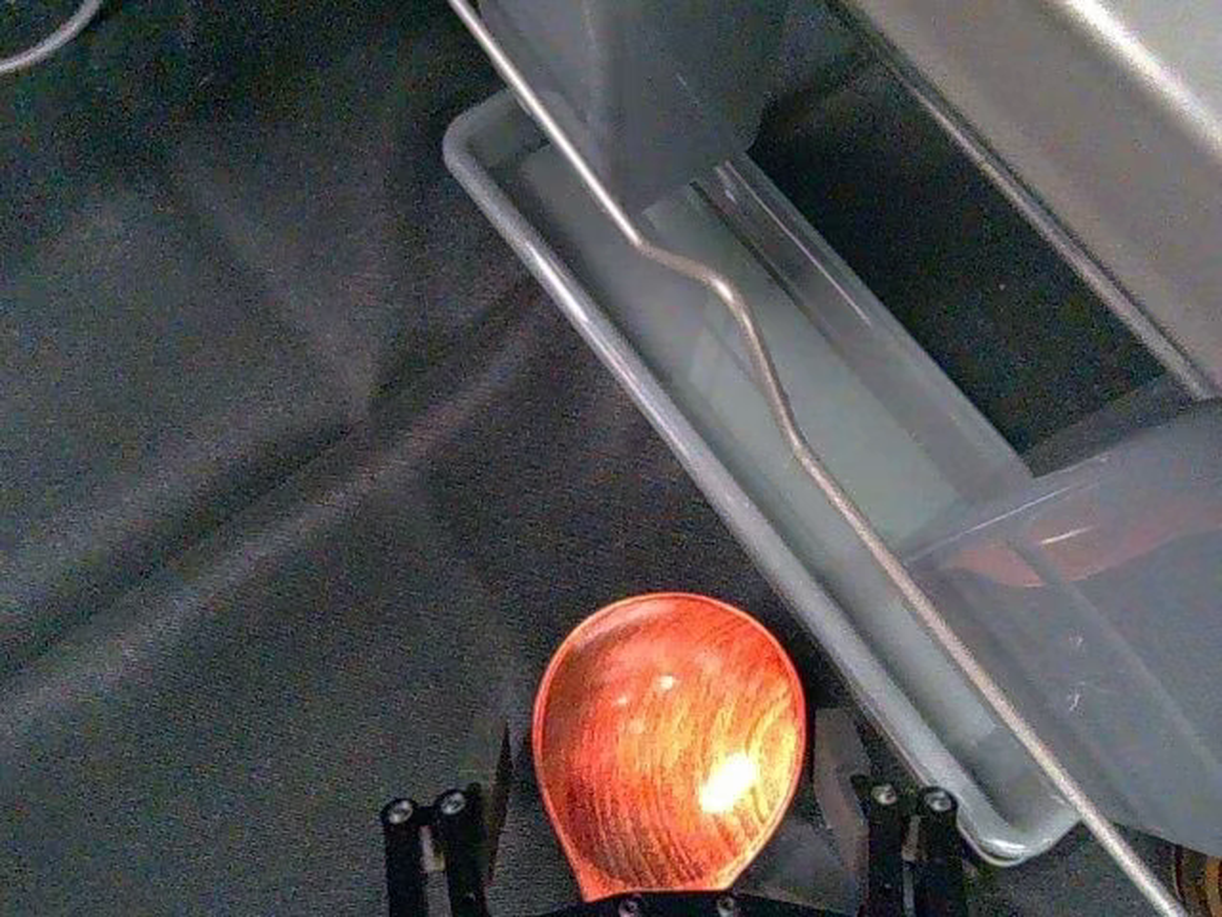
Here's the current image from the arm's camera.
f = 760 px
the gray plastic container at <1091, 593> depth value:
96 mm
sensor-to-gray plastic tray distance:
203 mm
